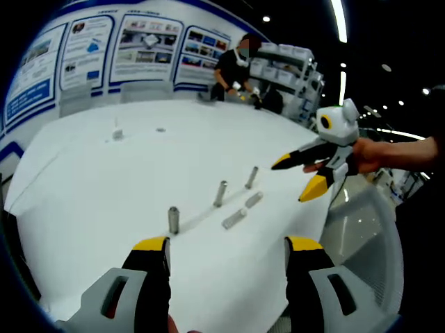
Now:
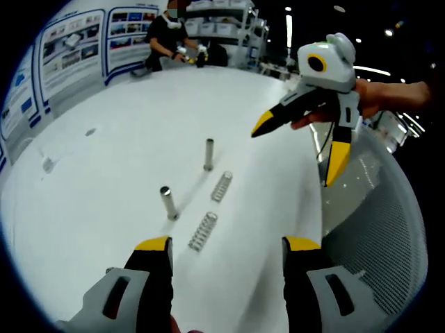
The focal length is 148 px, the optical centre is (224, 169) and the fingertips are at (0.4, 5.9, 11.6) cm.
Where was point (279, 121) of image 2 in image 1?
[293, 162]
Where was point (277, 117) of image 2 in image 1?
[292, 159]
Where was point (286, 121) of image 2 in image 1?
[299, 163]
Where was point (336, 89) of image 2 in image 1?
[337, 143]
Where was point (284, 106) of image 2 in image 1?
[299, 152]
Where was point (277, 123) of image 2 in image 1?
[292, 164]
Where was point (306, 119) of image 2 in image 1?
[315, 166]
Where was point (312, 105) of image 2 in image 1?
[323, 156]
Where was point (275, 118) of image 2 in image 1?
[291, 159]
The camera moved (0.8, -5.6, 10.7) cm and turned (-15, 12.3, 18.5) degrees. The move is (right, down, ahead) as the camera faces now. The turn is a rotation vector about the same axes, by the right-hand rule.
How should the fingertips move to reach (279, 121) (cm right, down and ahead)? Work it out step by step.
Same point in image 1: (293, 162)
Lens distortion: too large to triangulate
Estimated depth ≈ 20.0 cm
Right of the camera ≈ 8.2 cm
Down from the camera ≈ -7.2 cm
Offset = (right, down, depth) - fingertips = (8.2, -7.2, 20.0) - (0.4, 5.9, 11.6) = (7.8, -13.1, 8.4) cm
Between the fingers? no
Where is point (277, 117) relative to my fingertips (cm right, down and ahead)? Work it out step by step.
Same point in image 1: (292, 159)
Lens distortion: too large to triangulate
Estimated depth ≈ 19.7 cm
Right of the camera ≈ 7.6 cm
Down from the camera ≈ -7.7 cm
Offset = (right, down, depth) - fingertips = (7.6, -7.7, 19.7) - (0.4, 5.9, 11.6) = (7.2, -13.6, 8.1) cm
Between the fingers? no
